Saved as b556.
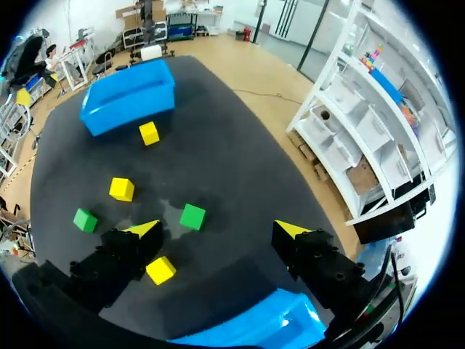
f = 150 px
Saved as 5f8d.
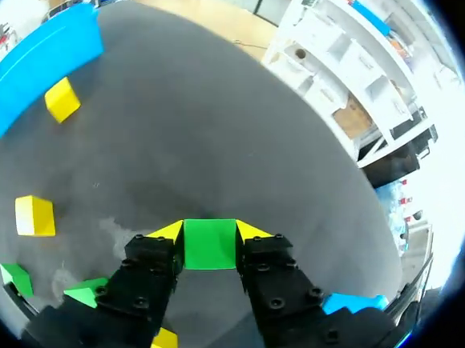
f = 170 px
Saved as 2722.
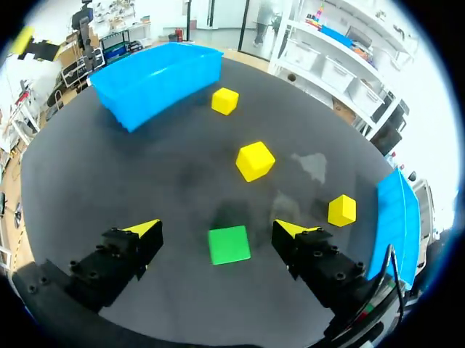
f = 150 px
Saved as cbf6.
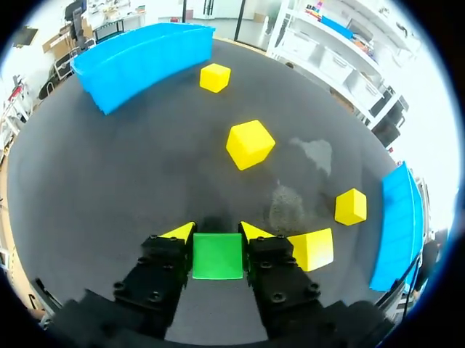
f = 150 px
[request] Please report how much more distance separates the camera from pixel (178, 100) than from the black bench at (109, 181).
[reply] 58 mm
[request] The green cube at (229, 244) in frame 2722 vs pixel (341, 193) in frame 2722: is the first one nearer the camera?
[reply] yes
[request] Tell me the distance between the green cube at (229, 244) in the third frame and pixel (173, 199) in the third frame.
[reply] 77 mm
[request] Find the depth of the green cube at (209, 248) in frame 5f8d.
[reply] 100 mm
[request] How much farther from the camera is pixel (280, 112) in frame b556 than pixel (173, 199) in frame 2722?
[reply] 1364 mm
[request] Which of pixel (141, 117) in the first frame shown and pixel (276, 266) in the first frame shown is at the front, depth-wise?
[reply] pixel (276, 266) in the first frame shown
